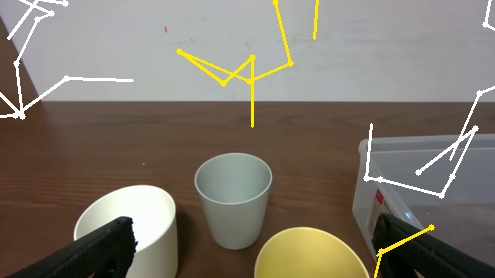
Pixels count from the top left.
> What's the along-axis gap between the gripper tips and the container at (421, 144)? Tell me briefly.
About 16.9 cm, forward only.
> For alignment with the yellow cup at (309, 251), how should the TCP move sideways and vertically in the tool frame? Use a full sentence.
Move 4.9 cm to the right and 9.6 cm down to align with the yellow cup at (309, 251).
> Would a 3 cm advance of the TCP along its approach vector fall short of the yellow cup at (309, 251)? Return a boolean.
True
